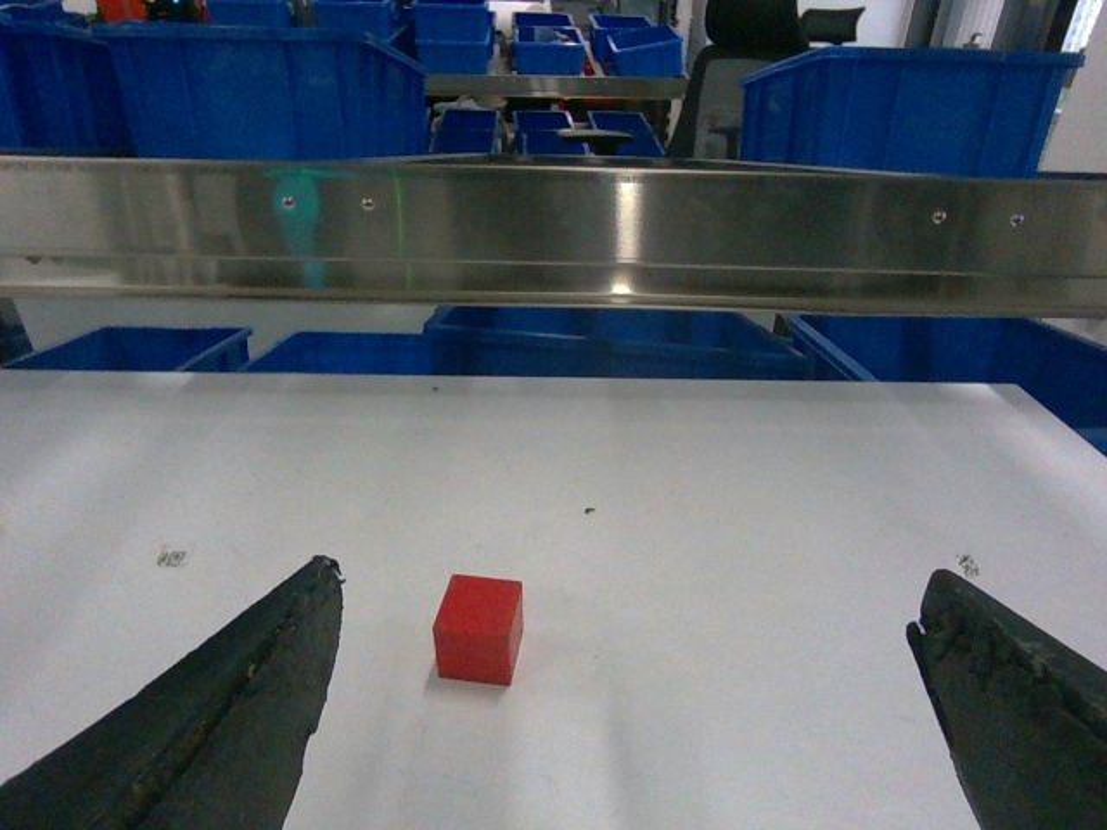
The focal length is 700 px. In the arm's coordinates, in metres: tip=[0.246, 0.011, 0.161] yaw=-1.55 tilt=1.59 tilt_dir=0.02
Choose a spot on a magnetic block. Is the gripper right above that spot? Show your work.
Magnetic block: pixel (478, 623)
Where the gripper would land: below the image
Error right in the image ≈ -0.049 m
Error up in the image ≈ 0.154 m
Image right, in the arm's axes = (cos(yaw), sin(yaw)) = (cos(-1.55), sin(-1.55)) = (0.021, -1.000)
Image up, in the arm's axes = (-sin(yaw), cos(yaw)) = (1.000, 0.021)
Move = error right · image right + error up · image up = -0.049 · (0.021, -1.000) + 0.154 · (1.000, 0.021) = (0.153, 0.052) m
Goal = tip + move = (0.246, 0.011) + (0.153, 0.052) = (0.399, 0.063) m
Distance to move = √(0.153² + 0.052²) = 0.162 m
Lined up (within 0.02 m)? 0.162 ≥ 0.02, so no
